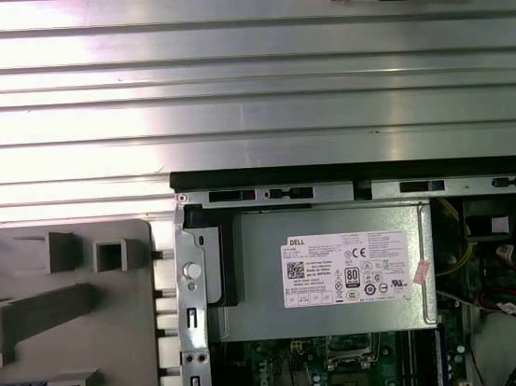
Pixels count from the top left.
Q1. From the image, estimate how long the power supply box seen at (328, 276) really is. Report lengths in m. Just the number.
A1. 0.115

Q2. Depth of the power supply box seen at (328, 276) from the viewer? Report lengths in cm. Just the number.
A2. 22.3

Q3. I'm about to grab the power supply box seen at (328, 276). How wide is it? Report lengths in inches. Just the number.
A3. 3.1

